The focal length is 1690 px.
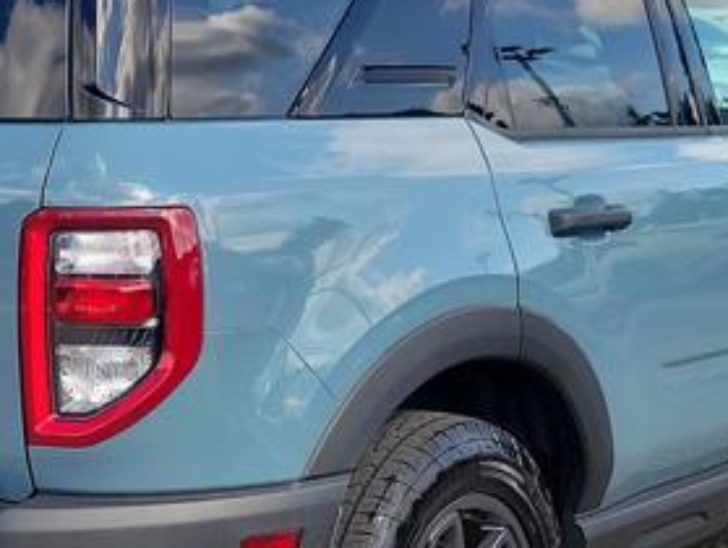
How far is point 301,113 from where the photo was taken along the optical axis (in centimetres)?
291

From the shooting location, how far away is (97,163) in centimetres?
258

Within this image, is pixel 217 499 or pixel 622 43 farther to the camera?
pixel 622 43

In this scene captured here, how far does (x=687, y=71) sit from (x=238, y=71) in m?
1.52

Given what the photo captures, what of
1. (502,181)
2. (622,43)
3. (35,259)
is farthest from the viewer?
(622,43)

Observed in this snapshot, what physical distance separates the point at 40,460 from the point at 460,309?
0.84 m

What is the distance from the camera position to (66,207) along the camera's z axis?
256 centimetres

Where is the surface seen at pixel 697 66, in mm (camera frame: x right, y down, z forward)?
(784, -489, 4054)

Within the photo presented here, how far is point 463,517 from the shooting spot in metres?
3.18

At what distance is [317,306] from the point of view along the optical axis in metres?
2.78

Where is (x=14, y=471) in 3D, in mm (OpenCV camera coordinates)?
(-549, 309, 2615)

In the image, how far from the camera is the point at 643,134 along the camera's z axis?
3753mm

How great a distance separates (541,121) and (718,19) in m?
1.02

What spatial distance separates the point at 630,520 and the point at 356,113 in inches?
47.2

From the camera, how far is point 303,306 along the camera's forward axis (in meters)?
2.76

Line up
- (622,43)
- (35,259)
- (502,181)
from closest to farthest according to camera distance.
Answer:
(35,259) → (502,181) → (622,43)

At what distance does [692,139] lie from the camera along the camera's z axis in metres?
3.91

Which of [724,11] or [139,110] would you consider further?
[724,11]

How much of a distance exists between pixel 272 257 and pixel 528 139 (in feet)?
2.80

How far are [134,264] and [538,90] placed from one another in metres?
1.22

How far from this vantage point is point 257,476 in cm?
270

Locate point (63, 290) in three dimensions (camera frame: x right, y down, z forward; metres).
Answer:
(-0.46, 0.03, 2.56)
